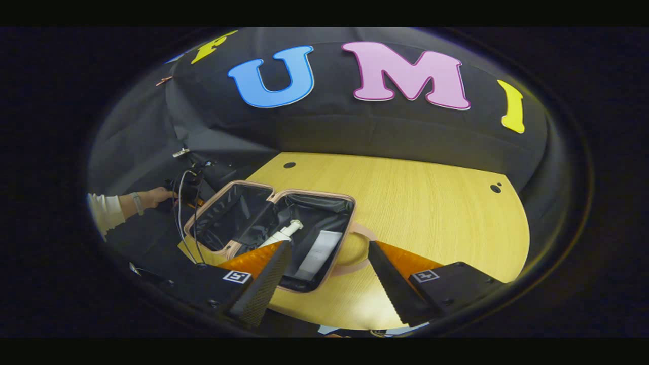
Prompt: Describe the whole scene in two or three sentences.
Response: An open case with a dark lining sits on a light wood-coloured table, holding a white object and a pale flat item. Two gripper fingers with square markers reach in from the bottom, and a hand is visible at the left. Large colourful letters are mounted on the dark backdrop behind the table.

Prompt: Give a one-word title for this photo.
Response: Packing

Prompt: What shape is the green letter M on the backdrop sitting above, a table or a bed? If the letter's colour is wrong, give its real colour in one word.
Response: Pink

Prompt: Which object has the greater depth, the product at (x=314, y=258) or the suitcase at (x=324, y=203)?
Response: The suitcase.

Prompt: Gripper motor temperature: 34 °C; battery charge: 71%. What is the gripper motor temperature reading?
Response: 34 °C

